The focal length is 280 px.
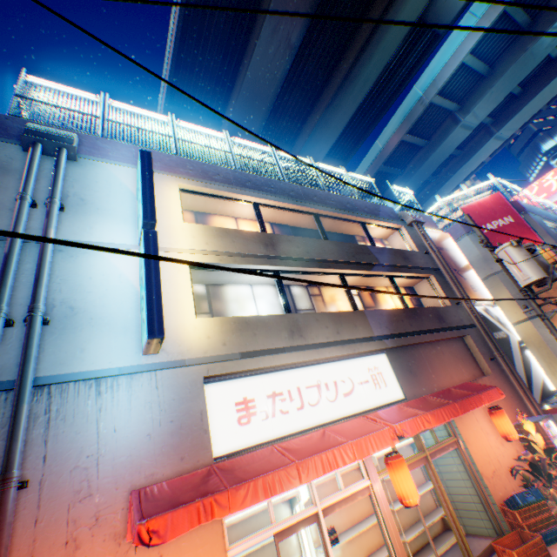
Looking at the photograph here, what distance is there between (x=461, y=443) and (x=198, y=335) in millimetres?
8489

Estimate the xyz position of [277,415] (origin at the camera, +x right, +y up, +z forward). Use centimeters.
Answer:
(-3, -318, 647)

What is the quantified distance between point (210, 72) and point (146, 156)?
15812 millimetres

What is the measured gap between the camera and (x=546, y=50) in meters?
20.9

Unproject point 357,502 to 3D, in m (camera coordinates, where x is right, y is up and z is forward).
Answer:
(2.22, -6.32, 7.86)

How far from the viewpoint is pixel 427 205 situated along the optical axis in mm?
34750

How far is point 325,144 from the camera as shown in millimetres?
24422

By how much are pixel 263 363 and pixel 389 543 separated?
4671mm

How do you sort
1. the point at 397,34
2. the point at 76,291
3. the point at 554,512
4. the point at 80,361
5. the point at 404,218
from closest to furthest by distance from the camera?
the point at 80,361, the point at 76,291, the point at 554,512, the point at 404,218, the point at 397,34

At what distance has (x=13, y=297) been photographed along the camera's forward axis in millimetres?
5184

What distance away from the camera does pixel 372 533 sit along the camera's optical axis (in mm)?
7594

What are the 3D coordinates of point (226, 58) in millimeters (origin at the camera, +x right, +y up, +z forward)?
(-3457, 14672, 18594)

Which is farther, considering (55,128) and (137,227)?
(55,128)

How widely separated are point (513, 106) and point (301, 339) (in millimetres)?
32944

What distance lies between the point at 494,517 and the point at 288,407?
6.68 m

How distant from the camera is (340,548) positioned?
7.07 meters

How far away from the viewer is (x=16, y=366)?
468 centimetres

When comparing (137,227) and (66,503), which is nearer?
(66,503)

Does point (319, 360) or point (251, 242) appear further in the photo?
point (251, 242)

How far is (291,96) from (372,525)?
25255 millimetres

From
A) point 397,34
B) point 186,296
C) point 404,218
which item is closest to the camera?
point 186,296

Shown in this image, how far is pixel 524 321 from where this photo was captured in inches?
610

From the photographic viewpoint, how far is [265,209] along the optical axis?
10.8 meters
